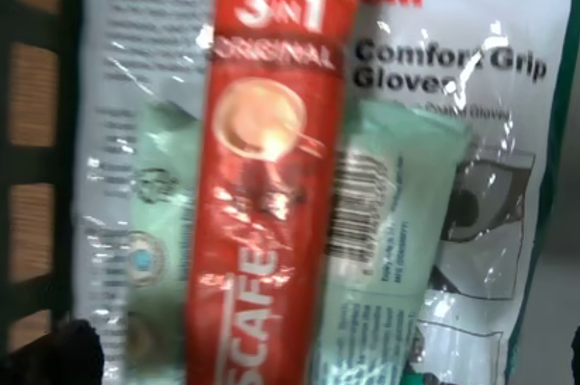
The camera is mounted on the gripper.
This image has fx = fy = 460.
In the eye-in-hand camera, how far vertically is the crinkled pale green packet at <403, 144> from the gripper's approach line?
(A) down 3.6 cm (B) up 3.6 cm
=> (B) up 3.6 cm
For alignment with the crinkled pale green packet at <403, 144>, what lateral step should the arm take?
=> right 1.5 cm
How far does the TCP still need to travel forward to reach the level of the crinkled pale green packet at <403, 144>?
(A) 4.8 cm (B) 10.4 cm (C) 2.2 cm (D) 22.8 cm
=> (C) 2.2 cm
